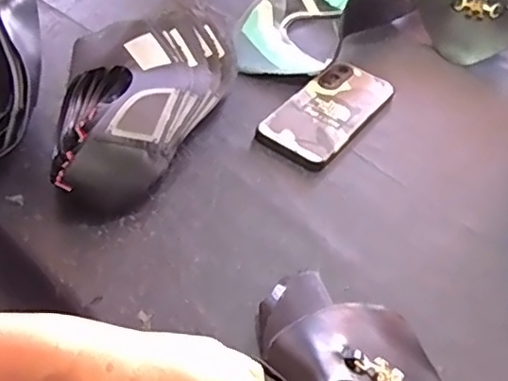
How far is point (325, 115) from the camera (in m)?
0.616
